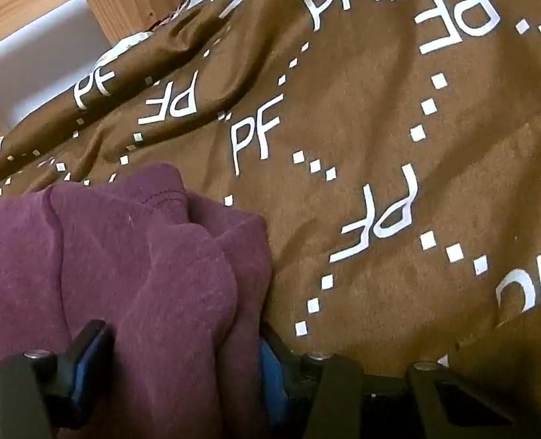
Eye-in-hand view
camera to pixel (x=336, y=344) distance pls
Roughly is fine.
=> Roughly 0.14 meters.
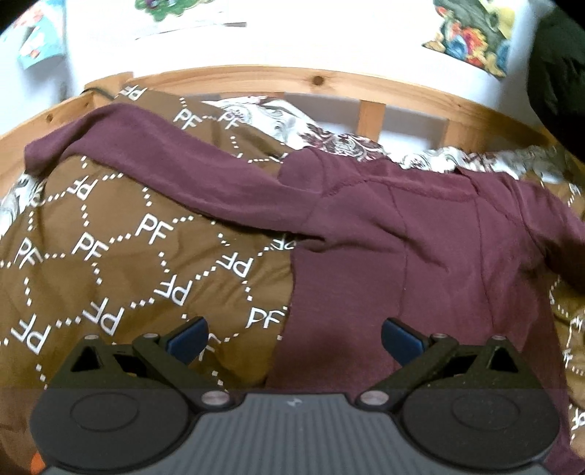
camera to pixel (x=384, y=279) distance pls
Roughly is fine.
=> Roughly 0.27 meters.
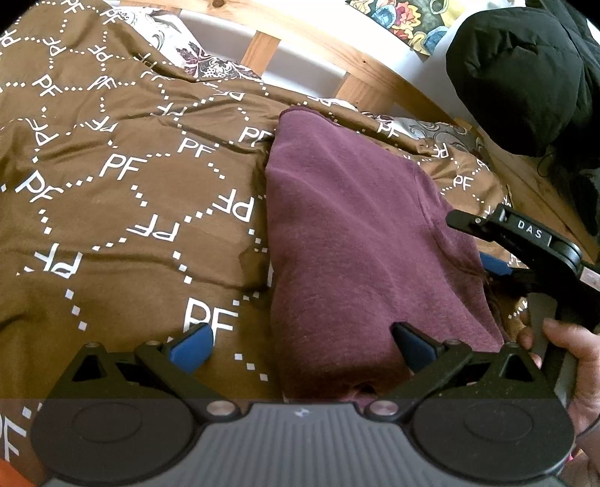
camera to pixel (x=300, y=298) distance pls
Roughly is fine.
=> Roughly 0.14 meters.
